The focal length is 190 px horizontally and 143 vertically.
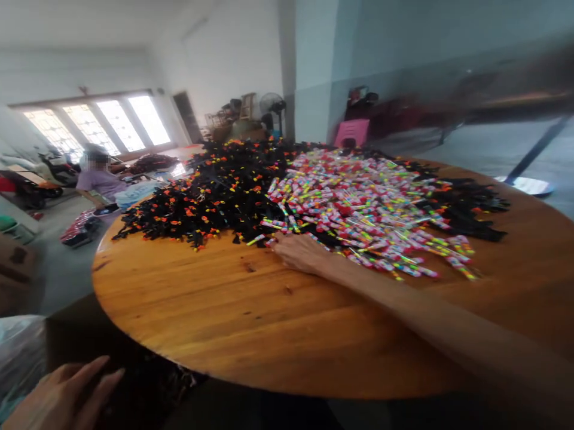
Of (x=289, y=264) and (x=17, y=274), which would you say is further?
(x=17, y=274)

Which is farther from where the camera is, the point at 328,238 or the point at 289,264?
the point at 328,238

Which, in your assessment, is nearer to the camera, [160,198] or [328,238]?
[328,238]

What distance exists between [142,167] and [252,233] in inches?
108.61

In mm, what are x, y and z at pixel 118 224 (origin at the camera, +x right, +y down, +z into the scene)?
(-633, 51, 563)

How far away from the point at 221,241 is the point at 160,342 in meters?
0.28

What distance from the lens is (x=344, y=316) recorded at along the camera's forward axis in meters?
0.33

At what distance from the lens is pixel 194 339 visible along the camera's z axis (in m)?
0.27

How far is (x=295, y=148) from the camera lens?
24.60 inches

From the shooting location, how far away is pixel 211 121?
571.4cm

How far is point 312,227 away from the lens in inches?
19.04

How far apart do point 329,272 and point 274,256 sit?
0.461ft

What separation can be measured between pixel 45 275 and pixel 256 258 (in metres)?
2.11

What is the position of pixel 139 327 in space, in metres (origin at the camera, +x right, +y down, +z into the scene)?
(-0.255, 0.269, 0.270)

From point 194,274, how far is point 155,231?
24.2 centimetres

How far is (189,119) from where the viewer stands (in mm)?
6470

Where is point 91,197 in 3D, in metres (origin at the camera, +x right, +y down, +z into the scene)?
(-2.239, -0.270, 1.615)

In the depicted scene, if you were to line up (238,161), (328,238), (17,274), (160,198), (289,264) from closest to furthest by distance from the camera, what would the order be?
(289,264)
(328,238)
(238,161)
(160,198)
(17,274)

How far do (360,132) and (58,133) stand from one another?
292.31 inches

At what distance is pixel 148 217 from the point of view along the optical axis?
52.6 cm

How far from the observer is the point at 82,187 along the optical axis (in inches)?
57.37

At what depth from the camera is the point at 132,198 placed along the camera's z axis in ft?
4.48

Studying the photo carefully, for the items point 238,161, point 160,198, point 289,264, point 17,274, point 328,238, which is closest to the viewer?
point 289,264
